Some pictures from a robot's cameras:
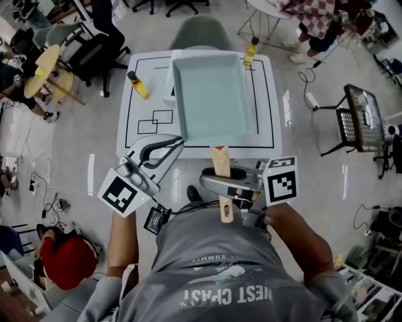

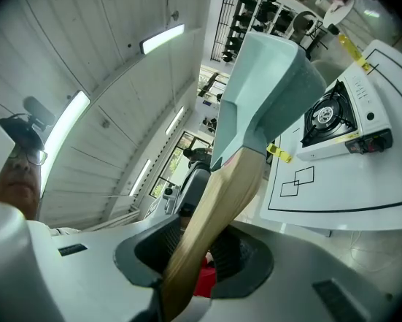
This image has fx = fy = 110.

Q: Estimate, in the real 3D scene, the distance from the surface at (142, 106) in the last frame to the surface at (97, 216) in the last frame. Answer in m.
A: 2.91m.
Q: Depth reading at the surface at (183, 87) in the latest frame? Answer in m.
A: 3.45m.
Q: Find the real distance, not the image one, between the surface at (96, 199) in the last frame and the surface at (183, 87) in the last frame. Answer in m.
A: 4.14m.
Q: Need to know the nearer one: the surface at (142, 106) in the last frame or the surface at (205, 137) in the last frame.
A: The surface at (142, 106) in the last frame.
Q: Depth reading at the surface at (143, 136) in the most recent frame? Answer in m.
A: 2.80m.
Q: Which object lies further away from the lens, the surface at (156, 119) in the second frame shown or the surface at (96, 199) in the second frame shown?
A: The surface at (156, 119) in the second frame shown.
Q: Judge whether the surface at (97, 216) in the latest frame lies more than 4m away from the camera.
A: No.
